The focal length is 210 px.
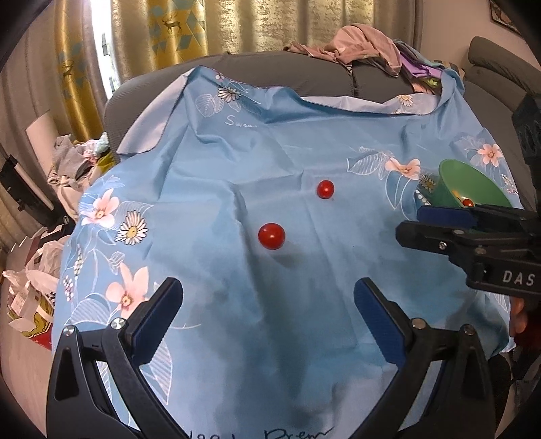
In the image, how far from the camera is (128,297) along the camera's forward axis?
195mm

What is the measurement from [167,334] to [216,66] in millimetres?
585

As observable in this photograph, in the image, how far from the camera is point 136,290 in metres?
0.202

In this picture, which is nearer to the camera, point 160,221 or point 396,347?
point 396,347

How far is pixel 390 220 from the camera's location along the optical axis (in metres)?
0.274

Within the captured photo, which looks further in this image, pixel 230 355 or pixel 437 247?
pixel 230 355

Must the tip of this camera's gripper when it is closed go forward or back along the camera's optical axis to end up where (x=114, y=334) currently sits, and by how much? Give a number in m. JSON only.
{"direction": "back", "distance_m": 0.077}

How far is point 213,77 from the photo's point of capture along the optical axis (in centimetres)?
41.0

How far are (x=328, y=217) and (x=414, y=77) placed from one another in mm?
708

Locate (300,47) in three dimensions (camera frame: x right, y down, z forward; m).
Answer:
(0.090, -0.547, 0.478)

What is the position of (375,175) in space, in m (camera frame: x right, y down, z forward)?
(0.184, -0.081, 0.329)

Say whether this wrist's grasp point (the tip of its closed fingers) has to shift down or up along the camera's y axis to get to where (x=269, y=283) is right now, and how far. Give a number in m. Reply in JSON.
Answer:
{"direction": "down", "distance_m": 0.034}

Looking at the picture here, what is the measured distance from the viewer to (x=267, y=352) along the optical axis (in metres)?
0.154

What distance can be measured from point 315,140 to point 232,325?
1.304 ft

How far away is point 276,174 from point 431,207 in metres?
0.215

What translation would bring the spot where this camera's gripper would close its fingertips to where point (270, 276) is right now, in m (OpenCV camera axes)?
(-0.001, 0.028, 0.095)

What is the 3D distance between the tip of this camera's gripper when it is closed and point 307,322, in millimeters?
96

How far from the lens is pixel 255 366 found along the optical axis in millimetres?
153

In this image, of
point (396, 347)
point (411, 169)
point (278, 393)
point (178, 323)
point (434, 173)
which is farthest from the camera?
point (434, 173)

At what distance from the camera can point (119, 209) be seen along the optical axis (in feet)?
0.909

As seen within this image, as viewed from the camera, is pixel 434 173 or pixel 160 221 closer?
pixel 160 221

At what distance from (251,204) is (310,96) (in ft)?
1.360

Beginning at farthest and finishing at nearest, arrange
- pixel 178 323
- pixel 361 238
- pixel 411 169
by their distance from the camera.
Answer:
1. pixel 411 169
2. pixel 361 238
3. pixel 178 323

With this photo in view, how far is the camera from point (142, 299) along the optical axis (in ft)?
0.648

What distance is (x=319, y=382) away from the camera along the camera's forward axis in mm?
141

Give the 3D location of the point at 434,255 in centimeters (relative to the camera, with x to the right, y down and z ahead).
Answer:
(22.6, 4.8, 21.9)

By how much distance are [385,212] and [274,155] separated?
0.657 feet
